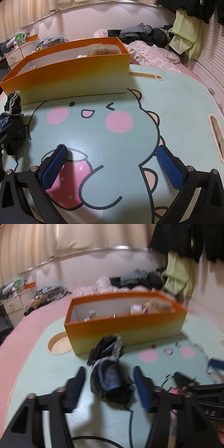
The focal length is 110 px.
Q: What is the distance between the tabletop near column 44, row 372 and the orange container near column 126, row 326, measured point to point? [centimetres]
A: 16.7 centimetres
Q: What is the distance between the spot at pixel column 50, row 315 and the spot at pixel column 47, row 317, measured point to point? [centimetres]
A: 5.3 centimetres
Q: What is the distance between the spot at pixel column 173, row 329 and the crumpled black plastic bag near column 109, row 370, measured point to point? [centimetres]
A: 17.6 centimetres
